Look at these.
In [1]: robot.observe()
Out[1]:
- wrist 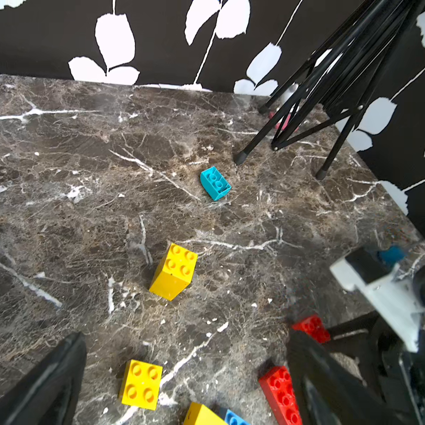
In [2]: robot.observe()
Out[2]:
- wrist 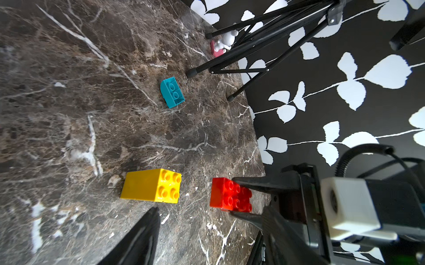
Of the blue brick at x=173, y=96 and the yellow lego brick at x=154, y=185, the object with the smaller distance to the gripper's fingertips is the yellow lego brick.
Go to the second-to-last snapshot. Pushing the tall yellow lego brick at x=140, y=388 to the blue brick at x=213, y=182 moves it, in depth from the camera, farther
